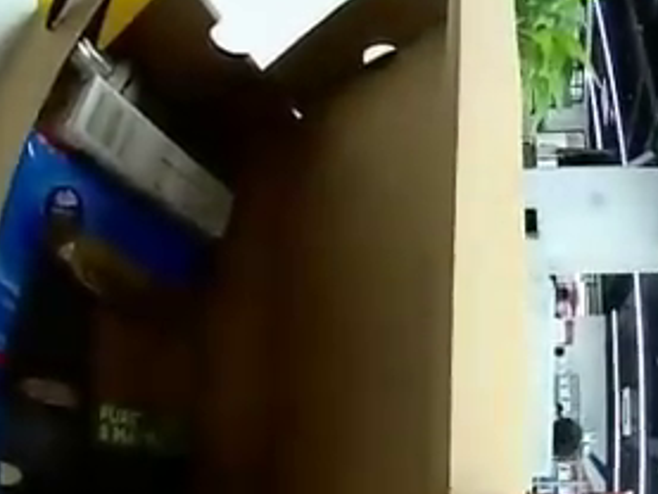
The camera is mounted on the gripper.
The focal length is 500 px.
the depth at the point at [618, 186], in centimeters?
Depth: 503.3 cm.

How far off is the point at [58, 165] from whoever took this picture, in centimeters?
The camera is 19.0 cm from the point at [58, 165].

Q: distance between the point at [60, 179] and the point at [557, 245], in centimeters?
It's about 576.9 cm.

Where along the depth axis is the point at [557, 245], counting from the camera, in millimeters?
About 5290 mm from the camera.

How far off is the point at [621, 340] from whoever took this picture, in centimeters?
About 507.0 cm.

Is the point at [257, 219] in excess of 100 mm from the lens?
Yes.

